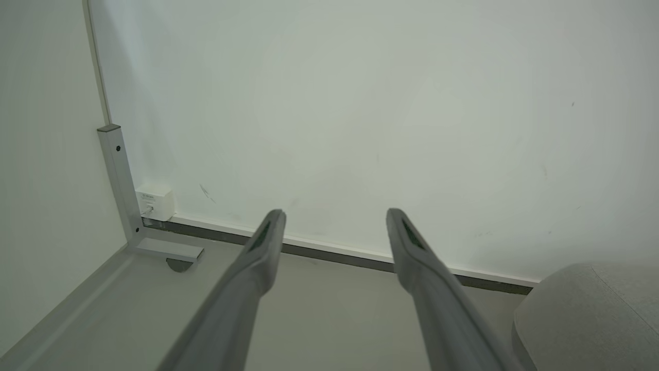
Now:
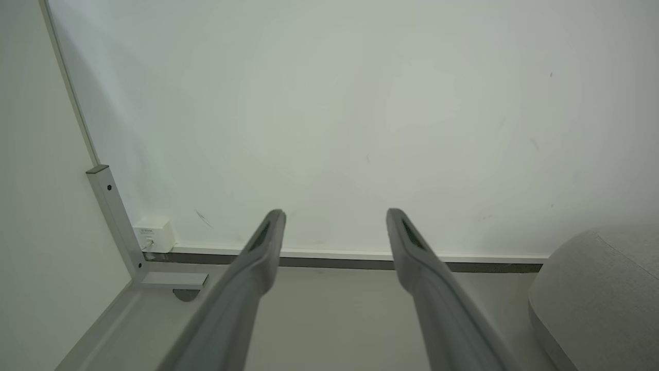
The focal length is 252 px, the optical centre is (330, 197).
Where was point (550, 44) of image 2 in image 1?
[577, 72]
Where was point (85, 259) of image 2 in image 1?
[84, 217]
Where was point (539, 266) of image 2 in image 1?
[529, 289]
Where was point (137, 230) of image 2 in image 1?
[139, 194]
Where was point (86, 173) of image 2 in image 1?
[97, 130]
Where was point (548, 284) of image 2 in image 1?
[535, 308]
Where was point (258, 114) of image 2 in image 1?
[276, 98]
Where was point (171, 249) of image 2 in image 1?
[169, 218]
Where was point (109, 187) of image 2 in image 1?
[118, 148]
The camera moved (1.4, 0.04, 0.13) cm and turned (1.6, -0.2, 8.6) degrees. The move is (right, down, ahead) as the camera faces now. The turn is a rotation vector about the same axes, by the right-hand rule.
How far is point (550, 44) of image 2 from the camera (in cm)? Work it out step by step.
In image 1: (577, 72)
Lens distortion: too large to triangulate
Depth: about 51.1 cm
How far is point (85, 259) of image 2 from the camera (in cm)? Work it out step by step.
In image 1: (84, 217)
Lens distortion: too large to triangulate
Depth: about 48.6 cm
